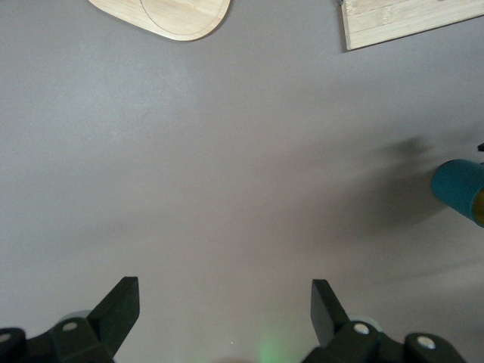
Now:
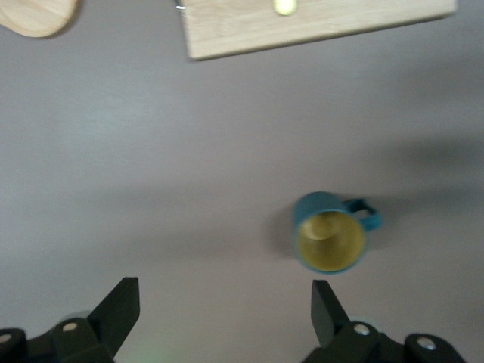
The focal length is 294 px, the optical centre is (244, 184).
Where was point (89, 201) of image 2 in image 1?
[238, 195]
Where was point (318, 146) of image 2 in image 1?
[456, 119]
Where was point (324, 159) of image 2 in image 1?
[462, 130]
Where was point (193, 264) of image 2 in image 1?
[338, 238]
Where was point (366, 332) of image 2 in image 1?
on the gripper
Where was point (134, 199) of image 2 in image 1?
[284, 187]
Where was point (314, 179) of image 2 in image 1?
[451, 149]
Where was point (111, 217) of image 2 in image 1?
[260, 207]
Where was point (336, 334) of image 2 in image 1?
on the gripper
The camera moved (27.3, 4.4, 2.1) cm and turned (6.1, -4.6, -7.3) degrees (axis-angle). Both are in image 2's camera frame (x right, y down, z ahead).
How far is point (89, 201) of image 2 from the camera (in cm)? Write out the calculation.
Match in image 1: (238, 195)
Lens distortion: small
Corrected for the turn = (238, 195) rotated by (-6.1, 4.6, 7.3) degrees = (258, 227)
Parallax in x = 258 - 89 = 169 px
Pixels from centre = 258 - 244 = 14 px
Depth = (focal length · move right - pixels from centre · move ahead) / parallax = (294 · 27.3 - 14 · 2.1) / 169 = (8026.2 - 29.4) / 169 = 7996.8 / 169 = 47.3 cm
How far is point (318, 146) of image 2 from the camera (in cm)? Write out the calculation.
Match in image 1: (456, 119)
Lens distortion: small
Corrected for the turn = (456, 119) rotated by (-6.1, 4.6, 7.3) degrees = (496, 178)
Parallax in x = 496 - 318 = 178 px
Pixels from centre = 496 - 244 = 252 px
Depth = (focal length · move right - pixels from centre · move ahead) / parallax = (294 · 27.3 - 252 · 2.1) / 178 = (8026.2 - 529.2) / 178 = 7497 / 178 = 42.1 cm
